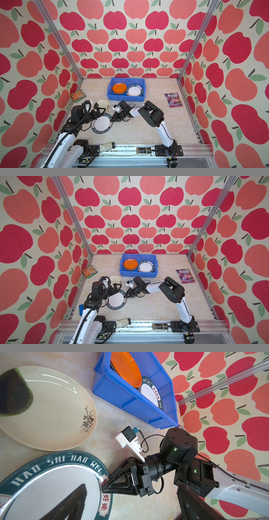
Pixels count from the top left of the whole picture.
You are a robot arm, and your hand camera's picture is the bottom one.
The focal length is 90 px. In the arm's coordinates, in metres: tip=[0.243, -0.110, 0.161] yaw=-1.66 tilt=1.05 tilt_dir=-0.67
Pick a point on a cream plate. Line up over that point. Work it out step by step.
Cream plate: at (48, 410)
Where the gripper would land: (82, 479)
Offset right in the image ≈ -0.081 m
Offset up in the image ≈ 0.117 m
Image right, in the arm's axes = (cos(yaw), sin(yaw)) = (cos(-1.66), sin(-1.66)) = (-0.089, -0.996)
Image up, in the arm's axes = (-sin(yaw), cos(yaw)) = (0.996, -0.089)
Move = offset right × image right + offset up × image up = -0.081 × (-0.089, -0.996) + 0.117 × (0.996, -0.089) = (0.124, 0.070) m
Target = tip + move = (0.243, -0.110) + (0.124, 0.070) = (0.367, -0.040) m
Length of the move = √(0.124² + 0.070²) = 0.142 m
Lined up before the move (within 0.02 m)? 0.142 ≥ 0.02, so no
